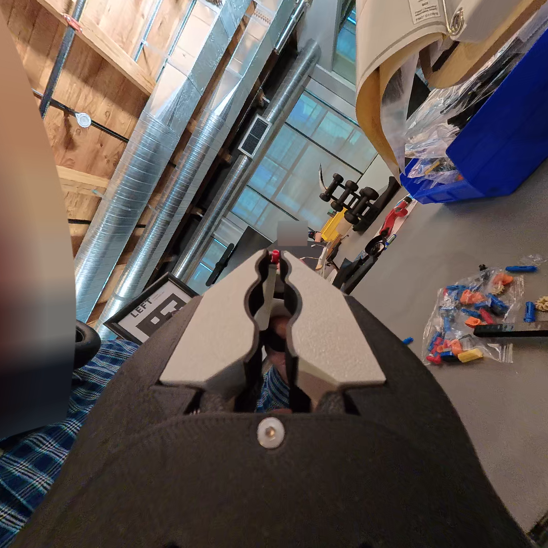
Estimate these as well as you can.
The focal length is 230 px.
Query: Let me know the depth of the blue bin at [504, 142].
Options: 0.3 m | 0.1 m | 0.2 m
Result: 0.3 m
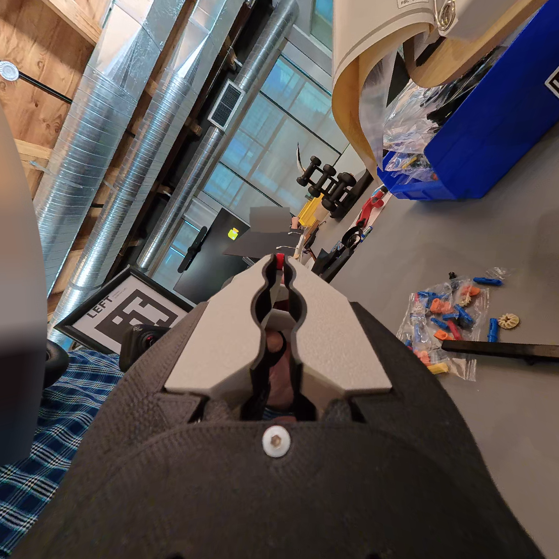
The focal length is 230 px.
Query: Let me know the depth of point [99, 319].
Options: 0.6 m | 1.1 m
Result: 0.6 m
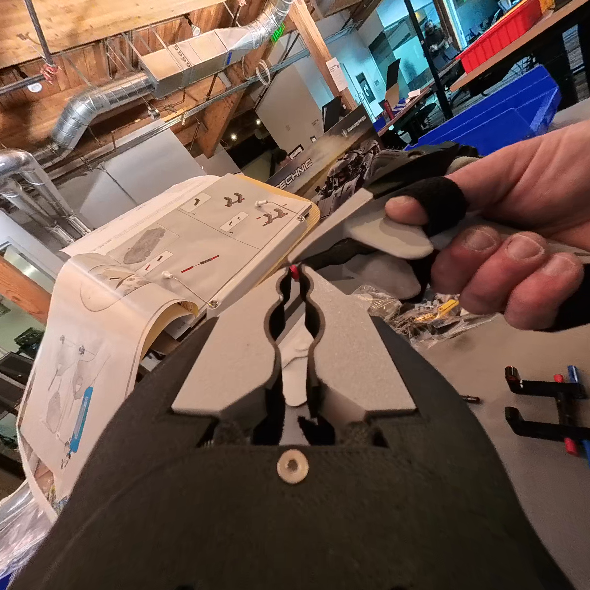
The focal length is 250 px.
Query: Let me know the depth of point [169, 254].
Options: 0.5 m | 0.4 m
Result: 0.4 m
